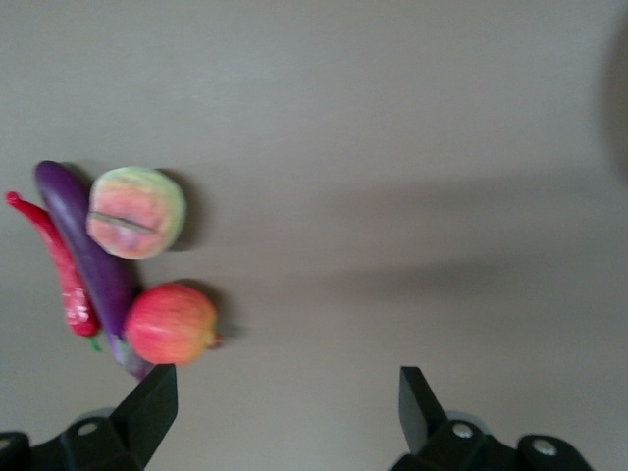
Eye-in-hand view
Question: If I push the peach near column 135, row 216 from its left side, will it move away from the centre or toward the centre of the photo?
Answer: Toward the centre.

Question: Ranking the objects by how close they appear to the image's bottom edge, closest first, does the red fruit near column 171, row 321 rank above the peach?
Answer: Yes.

